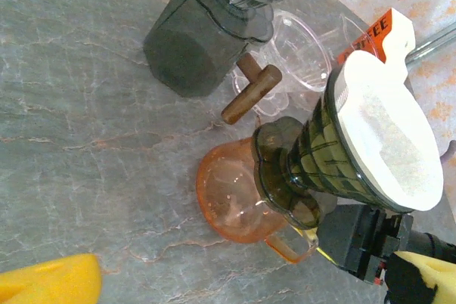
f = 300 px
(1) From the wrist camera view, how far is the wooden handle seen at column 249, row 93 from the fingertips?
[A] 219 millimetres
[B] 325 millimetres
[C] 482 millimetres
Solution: [A]
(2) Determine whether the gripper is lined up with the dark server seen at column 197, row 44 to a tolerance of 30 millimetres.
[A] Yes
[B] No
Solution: [B]
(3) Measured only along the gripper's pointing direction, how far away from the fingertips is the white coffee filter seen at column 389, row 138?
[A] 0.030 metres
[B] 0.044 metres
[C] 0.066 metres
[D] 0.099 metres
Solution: [D]
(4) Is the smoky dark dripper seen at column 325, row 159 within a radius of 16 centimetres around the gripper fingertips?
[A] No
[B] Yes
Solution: [B]
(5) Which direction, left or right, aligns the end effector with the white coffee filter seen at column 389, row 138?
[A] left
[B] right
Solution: [B]
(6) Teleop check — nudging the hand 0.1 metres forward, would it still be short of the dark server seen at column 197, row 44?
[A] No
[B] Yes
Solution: [B]
